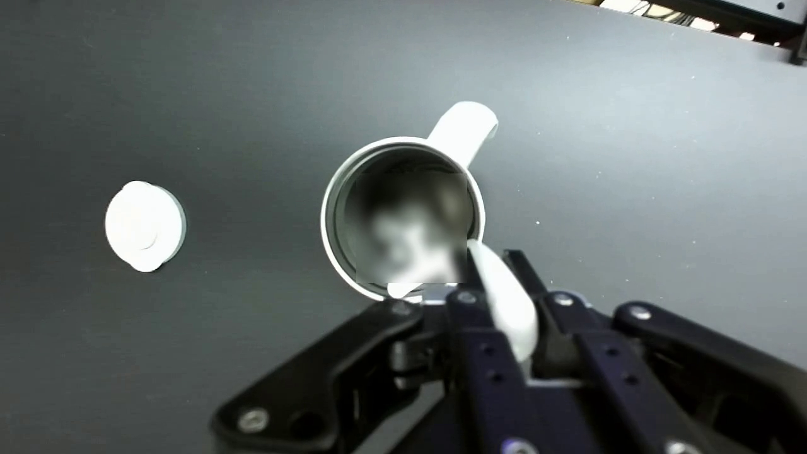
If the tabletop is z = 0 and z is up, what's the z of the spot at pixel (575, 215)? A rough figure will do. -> 0 cm
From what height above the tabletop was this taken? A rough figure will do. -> 47 cm
